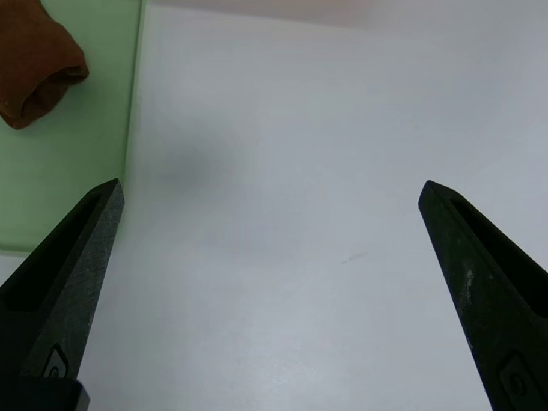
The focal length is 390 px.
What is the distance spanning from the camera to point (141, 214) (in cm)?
31.3

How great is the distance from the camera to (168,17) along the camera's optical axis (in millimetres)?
335

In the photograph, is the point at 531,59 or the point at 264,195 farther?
the point at 531,59

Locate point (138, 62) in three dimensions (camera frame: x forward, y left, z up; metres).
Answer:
(0.323, 0.116, 0.122)

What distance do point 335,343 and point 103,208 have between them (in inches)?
10.94

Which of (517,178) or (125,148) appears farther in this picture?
(517,178)

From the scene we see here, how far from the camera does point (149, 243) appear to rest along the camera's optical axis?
31.2 centimetres

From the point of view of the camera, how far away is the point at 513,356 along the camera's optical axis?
0.080 m

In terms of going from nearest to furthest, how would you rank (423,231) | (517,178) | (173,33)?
1. (173,33)
2. (423,231)
3. (517,178)

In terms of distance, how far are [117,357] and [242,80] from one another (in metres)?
0.255

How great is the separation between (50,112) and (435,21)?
358mm

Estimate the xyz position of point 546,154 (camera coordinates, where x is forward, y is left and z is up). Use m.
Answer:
(0.391, -0.255, 0.048)

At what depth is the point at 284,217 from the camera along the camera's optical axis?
336mm

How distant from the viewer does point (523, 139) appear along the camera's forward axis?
1.273 feet

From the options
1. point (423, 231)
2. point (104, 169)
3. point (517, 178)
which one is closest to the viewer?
point (104, 169)

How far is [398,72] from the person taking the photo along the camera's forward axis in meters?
0.371

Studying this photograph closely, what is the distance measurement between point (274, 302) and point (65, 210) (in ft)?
0.617

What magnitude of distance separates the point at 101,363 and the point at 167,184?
15.3 cm

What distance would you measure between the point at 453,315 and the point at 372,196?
0.415 ft

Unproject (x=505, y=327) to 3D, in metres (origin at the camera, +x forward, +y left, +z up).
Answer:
(0.082, -0.046, -0.025)

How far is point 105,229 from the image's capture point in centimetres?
10.1

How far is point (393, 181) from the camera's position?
0.358 m
